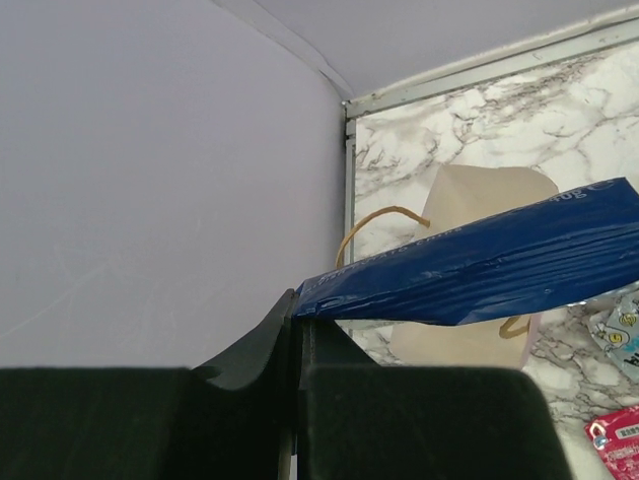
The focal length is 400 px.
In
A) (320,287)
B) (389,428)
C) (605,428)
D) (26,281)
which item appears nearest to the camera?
(389,428)

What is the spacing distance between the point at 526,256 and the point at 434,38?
0.487 metres

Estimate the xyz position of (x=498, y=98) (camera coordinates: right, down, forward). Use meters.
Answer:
(0.222, -0.175, 0.492)

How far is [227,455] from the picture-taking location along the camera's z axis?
0.044 meters

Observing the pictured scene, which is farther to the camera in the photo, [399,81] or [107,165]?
[399,81]

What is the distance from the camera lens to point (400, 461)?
0.028 meters

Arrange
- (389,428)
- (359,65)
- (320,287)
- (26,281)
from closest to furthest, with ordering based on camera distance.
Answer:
(389,428) < (320,287) < (26,281) < (359,65)

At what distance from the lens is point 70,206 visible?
11.75 inches

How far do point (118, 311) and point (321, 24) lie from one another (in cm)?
39.8

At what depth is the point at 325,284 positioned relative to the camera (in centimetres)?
12.1

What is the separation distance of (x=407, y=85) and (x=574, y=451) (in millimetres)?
493

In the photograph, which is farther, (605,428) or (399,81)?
(399,81)

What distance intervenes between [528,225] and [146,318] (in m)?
0.320

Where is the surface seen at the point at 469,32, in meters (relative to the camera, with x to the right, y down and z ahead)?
(0.183, -0.253, 0.485)

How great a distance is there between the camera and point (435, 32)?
0.488 meters

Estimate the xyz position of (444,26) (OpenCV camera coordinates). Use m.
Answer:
(0.151, -0.256, 0.478)

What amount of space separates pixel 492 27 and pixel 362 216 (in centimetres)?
28.3

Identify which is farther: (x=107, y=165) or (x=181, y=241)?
(x=181, y=241)

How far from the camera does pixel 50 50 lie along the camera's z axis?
0.298 metres

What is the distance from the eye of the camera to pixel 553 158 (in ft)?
1.462

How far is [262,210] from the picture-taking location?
468 mm

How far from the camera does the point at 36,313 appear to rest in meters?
0.275

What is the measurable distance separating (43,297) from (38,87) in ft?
0.501
